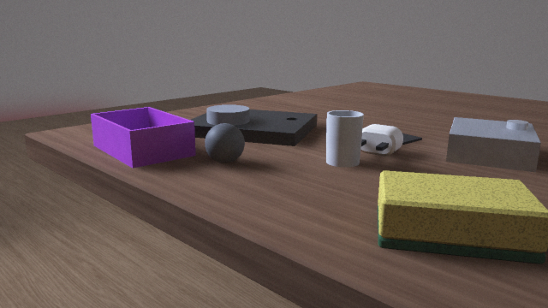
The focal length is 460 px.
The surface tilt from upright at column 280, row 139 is 0 degrees.
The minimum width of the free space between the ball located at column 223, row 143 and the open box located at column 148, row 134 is 2 centimeters.
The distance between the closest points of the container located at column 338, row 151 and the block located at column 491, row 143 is 8 centimeters.
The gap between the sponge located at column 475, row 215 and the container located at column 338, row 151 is 10 centimeters.
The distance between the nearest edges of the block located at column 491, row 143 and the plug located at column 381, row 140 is 4 centimeters.
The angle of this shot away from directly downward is 74 degrees.
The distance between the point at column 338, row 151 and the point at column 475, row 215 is 17 centimeters.
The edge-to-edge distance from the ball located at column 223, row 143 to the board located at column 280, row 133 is 6 centimeters.
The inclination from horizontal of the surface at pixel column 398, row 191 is 0 degrees.
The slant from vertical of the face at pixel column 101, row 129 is 0 degrees.
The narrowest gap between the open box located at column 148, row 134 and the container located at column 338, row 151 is 12 centimeters.
